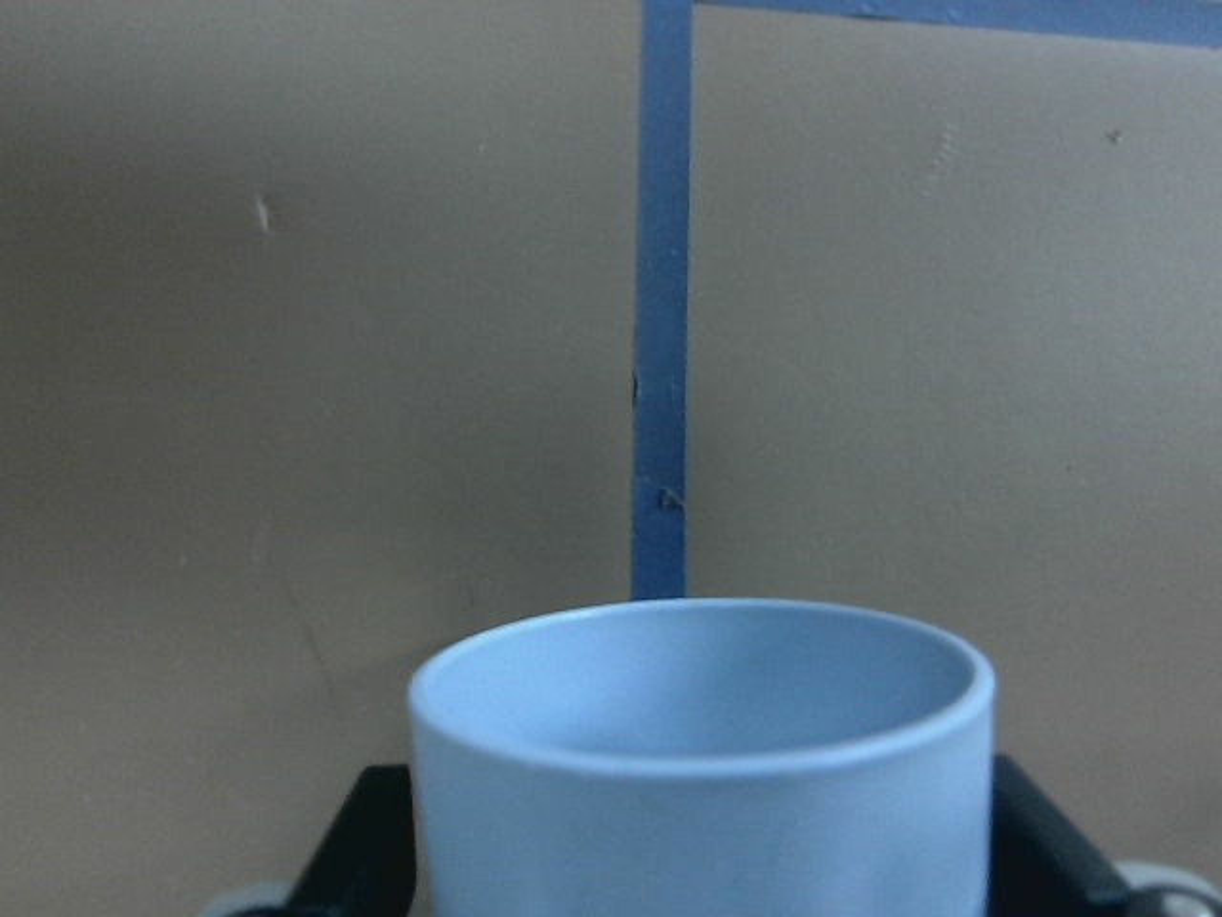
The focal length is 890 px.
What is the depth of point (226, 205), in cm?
16.2
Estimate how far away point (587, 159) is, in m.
0.169
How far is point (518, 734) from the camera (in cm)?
15.3
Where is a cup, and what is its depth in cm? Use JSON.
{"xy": [669, 765], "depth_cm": 10.5}
